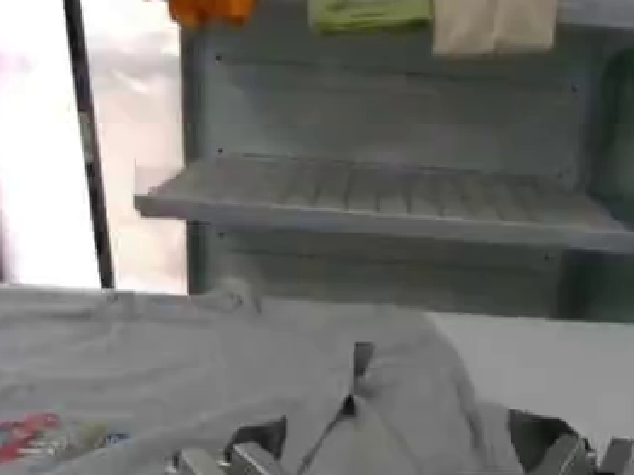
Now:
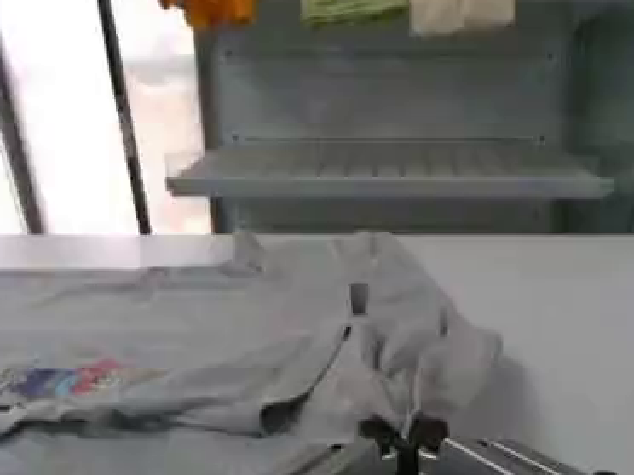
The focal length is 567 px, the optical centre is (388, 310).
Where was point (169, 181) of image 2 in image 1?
[138, 199]
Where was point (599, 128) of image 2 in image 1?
[628, 172]
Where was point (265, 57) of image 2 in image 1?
[259, 65]
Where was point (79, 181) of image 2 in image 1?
[41, 185]
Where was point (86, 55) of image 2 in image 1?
[58, 47]
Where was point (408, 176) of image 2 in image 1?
[416, 212]
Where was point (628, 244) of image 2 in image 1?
out of view
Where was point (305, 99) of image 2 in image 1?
[302, 115]
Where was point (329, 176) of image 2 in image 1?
[326, 206]
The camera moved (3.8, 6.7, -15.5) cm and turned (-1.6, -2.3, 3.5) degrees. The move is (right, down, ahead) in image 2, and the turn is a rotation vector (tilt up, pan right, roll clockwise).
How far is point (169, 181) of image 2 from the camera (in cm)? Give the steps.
Match in image 1: (138, 199)
Lens distortion: small
Corrected for the turn = (138, 199) rotated by (1.6, 2.3, -3.5) degrees = (157, 199)
Shift in y = 199 − 181 = 18 px
Pixels from centre = 199 − 310 = -111 px
Depth = (focal length × move down − pixels from centre × move ahead) / shift = (567 × 6.7 − (-111) × (-15.5)) / 18 = (3798.9 − 1720.5) / 18 = 2078.4 / 18 = 115.5 cm
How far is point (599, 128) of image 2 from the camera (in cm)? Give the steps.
Match in image 1: (628, 172)
Lens distortion: small
Corrected for the turn = (628, 172) rotated by (1.6, 2.3, -3.5) degrees = (648, 137)
Shift in x = 648 − 599 = 49 px
Pixels from centre = 648 − 388 = 260 px
Depth = (focal length × move right − pixels from centre × move ahead) / shift = (567 × 3.8 − 260 × (-15.5)) / 49 = (2154.6 − (-4030)) / 49 = 6184.6 / 49 = 126.2 cm
